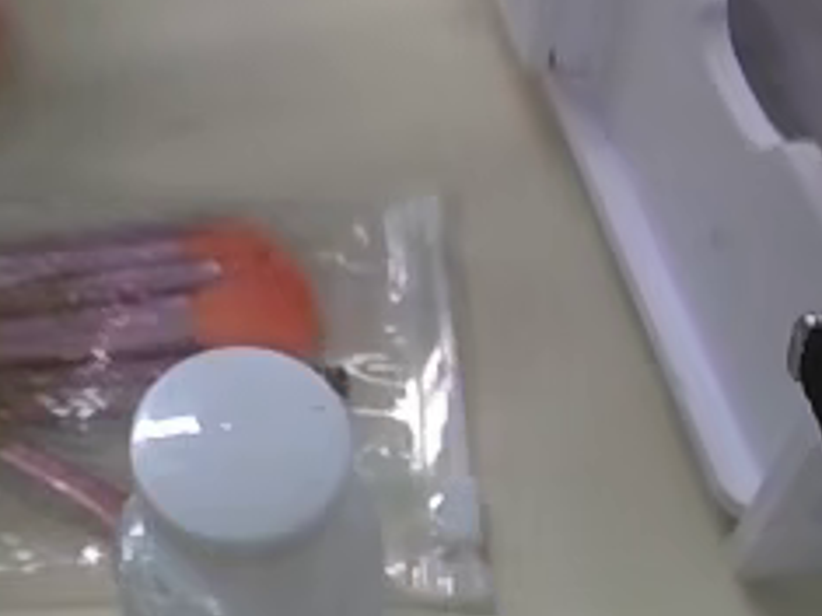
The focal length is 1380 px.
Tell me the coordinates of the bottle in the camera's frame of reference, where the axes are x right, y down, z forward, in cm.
(0.3, 2.8, 13.7)
